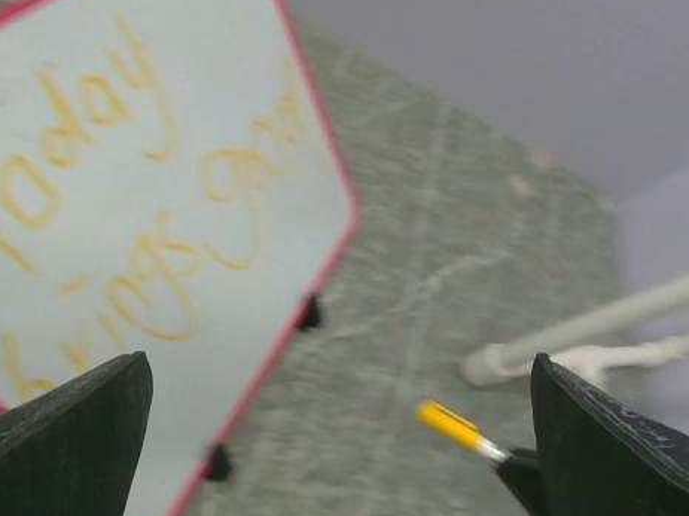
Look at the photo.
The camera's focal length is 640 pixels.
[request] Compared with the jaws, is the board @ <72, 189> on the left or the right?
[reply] left
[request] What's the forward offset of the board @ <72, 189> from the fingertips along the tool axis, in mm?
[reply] 170 millimetres
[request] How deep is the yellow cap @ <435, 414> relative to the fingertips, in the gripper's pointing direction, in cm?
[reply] 10.9 centimetres
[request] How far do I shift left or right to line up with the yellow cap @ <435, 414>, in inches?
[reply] right 1.8 inches
